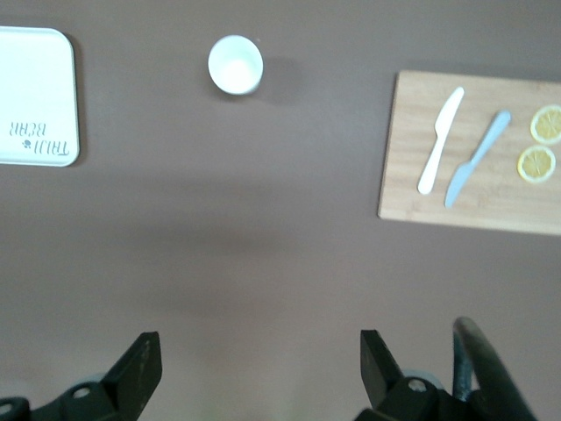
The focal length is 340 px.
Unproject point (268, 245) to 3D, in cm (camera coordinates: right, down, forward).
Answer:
(-2.5, 5.9, 60.1)

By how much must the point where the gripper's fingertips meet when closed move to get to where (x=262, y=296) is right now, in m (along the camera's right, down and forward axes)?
(-0.026, 0.095, 0.456)

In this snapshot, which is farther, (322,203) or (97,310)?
(97,310)

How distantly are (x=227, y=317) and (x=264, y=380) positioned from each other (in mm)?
146

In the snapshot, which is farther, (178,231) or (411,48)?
(178,231)

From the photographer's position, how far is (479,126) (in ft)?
1.760

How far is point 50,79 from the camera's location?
1.845ft

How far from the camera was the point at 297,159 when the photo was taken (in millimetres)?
572

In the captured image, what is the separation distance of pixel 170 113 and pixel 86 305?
1.296 feet

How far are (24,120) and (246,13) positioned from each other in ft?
1.379

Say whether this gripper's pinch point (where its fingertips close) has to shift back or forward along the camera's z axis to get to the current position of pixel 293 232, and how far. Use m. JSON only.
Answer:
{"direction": "forward", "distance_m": 0.431}

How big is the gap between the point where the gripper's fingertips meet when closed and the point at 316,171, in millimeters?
435

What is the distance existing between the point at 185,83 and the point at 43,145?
0.896 ft

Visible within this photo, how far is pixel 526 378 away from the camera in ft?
2.061

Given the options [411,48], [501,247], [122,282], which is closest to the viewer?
[411,48]

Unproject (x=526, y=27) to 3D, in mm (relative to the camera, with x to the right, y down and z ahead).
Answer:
(377, -285, 520)

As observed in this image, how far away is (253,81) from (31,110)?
39.3 centimetres

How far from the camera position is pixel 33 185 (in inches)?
23.58

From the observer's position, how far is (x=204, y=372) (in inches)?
25.72

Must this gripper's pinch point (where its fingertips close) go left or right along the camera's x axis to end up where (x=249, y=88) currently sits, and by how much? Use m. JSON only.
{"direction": "left", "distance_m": 0.038}

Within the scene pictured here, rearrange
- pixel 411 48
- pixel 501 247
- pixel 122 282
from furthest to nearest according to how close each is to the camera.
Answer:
pixel 122 282, pixel 501 247, pixel 411 48

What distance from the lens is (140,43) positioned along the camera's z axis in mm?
549

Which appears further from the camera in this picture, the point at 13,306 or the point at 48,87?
the point at 13,306

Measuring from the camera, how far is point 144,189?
592 millimetres

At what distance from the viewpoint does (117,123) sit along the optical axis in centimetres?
57.3

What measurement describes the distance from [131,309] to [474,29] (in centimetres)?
75.6

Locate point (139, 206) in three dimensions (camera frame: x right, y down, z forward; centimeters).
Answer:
(-25.3, -1.0, 59.8)
